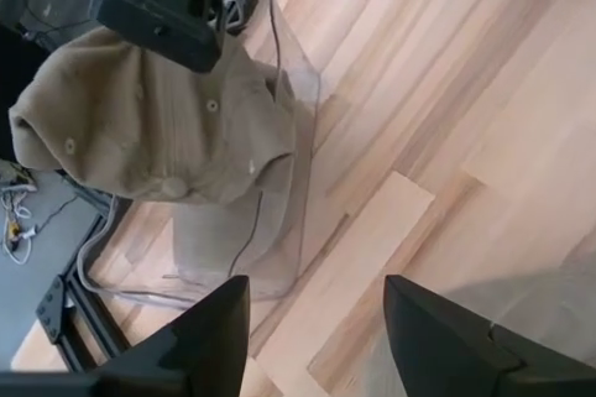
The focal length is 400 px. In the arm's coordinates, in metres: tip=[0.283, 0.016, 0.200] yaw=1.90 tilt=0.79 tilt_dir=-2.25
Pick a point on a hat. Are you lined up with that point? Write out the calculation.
Hat: at (160, 131)
Spot straight below the gripper: (435, 327)
Gap right in the picture ≈ -0.145 m
Gap up in the picture ≈ 0.128 m
Picture right, in the arm's axes = (cos(yaw), sin(yaw)) = (cos(1.90), sin(1.90)) = (-0.323, 0.946)
Picture up, in the arm's axes = (-sin(yaw), cos(yaw)) = (-0.946, -0.323)
Move = gap right × picture right + gap up × picture up = -0.145 × (-0.323, 0.946) + 0.128 × (-0.946, -0.323) = (-0.074, -0.179) m
New position = tip + move = (0.283, 0.016) + (-0.074, -0.179) = (0.209, -0.163) m
Length of the move = √((-0.074)² + (-0.179)²) = 0.194 m
Lined up (within 0.02 m)? 0.194 ≥ 0.02, so no
